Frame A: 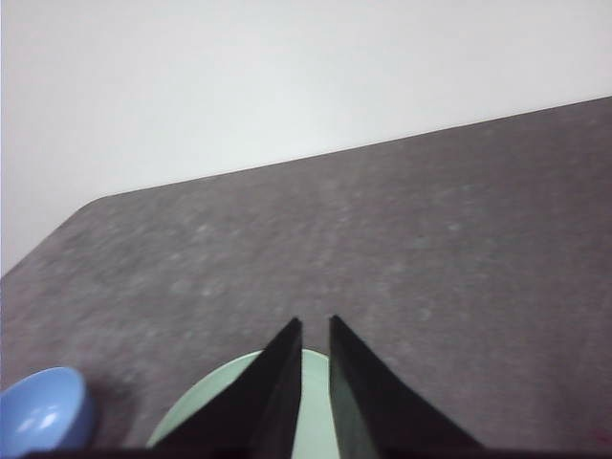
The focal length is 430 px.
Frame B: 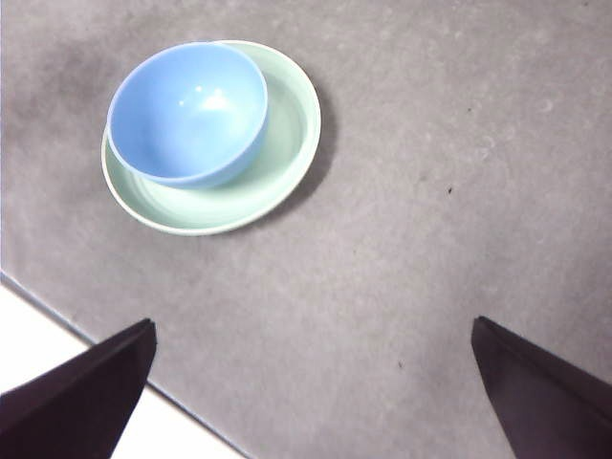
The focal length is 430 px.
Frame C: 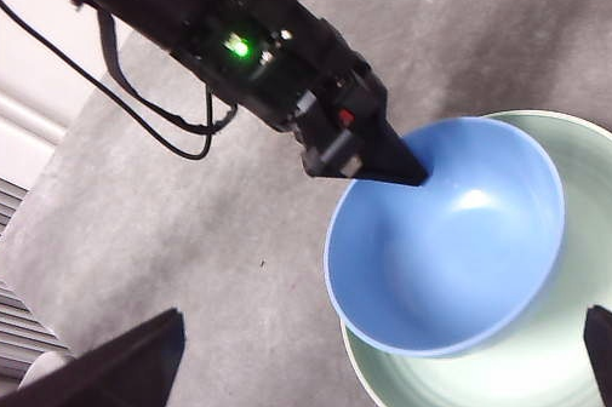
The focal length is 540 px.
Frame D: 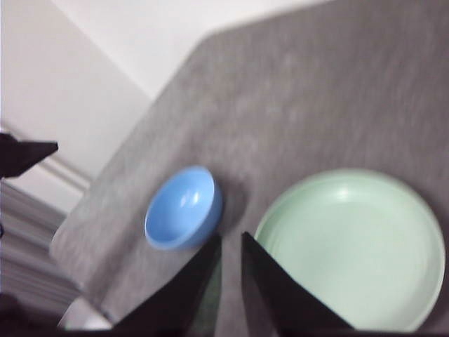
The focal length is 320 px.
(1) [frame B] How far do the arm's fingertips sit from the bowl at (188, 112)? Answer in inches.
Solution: 13.1 inches
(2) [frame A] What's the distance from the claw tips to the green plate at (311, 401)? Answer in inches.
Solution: 11.2 inches
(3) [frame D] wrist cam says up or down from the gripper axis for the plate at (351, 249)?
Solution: Down
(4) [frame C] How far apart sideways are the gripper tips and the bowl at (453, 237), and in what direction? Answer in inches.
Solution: Right by 1.7 inches
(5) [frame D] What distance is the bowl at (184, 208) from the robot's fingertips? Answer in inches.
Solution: 16.7 inches
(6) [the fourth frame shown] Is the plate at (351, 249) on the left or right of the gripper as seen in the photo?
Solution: Right
